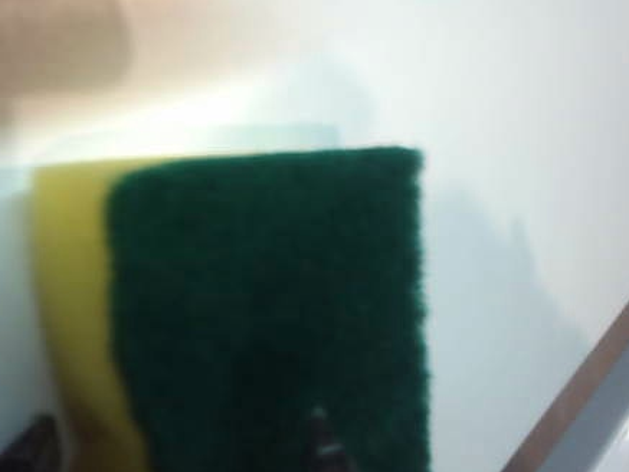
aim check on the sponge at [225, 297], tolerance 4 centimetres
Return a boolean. true
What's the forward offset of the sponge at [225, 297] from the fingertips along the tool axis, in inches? approx. 0.3 inches
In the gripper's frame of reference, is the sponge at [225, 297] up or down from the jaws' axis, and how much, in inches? up 0.8 inches
